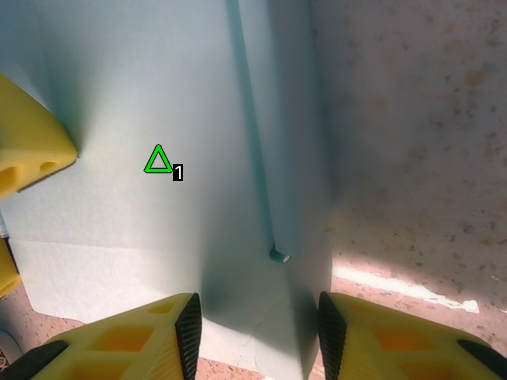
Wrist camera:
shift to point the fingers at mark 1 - Left 3cm; up 4cm.
